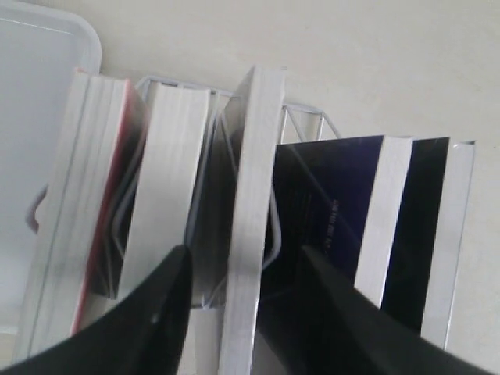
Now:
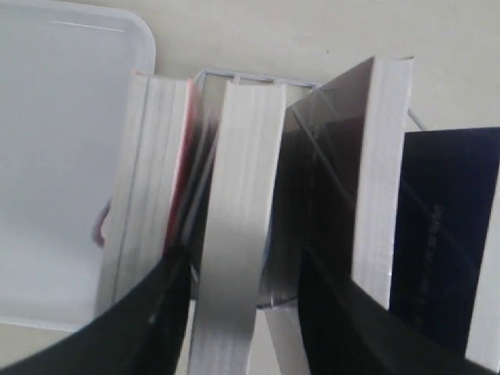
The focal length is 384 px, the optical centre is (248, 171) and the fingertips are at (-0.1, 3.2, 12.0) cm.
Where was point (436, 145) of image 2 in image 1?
[334, 150]
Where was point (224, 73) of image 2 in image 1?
[168, 81]
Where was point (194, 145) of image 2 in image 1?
[129, 141]
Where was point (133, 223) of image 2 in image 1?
[67, 205]
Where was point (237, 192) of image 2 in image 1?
[163, 181]
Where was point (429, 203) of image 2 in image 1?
[330, 198]
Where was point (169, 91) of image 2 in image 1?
[108, 88]
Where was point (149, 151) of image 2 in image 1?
[86, 142]
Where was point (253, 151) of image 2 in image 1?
[178, 144]
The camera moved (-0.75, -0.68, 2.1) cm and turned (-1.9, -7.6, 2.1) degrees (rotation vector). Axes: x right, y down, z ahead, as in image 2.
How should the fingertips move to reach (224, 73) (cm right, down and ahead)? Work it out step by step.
In image 1: (168, 81)
Lens distortion: small
Without the rotation = (168, 81) rotated by (1.9, 7.6, -2.1) degrees = (216, 71)
Parallax in x = 216 - 224 = -8 px, too small to triangulate
Depth ~ 31.8 cm
Right of the camera = (x - centre x) * depth / focal length = (224 - 248) * 31.8 / 384 = -2.0 cm
Down from the camera = (y - centre y) * depth / focal length = (73 - 171) * 31.8 / 384 = -8.1 cm
Offset = (right, down, depth) - fingertips = (-2.0, -8.1, 31.8) - (-0.1, 3.2, 12.0) = (-1.9, -11.3, 19.8) cm
Between the fingers? no
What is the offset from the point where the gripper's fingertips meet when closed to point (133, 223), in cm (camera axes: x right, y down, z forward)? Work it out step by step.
In image 1: (67, 205)
Lens distortion: small
Without the rotation = (67, 205) rotated by (1.9, 7.6, -2.1) degrees = (127, 196)
Parallax in y = 196 - 223 = -27 px
Pixels from centre = 196 - 171 = 25 px
Depth = (focal length * move down - pixels from centre * move ahead) / parallax = (384 * (-0.68) - 25 * 2.1) / (-27) = (-261.12 - 52.5) / (-27) = -313.62 / (-27) = 11.6 cm
Right of the camera = (x - centre x) * depth / focal length = (133 - 248) * 11.6 / 384 = -3.5 cm
Down from the camera = (y - centre y) * depth / focal length = (223 - 171) * 11.6 / 384 = 1.6 cm
Offset = (right, down, depth) - fingertips = (-3.5, 1.6, 11.6) - (-0.1, 3.2, 12.0) = (-3.4, -1.6, -0.4) cm
Between the fingers? maybe
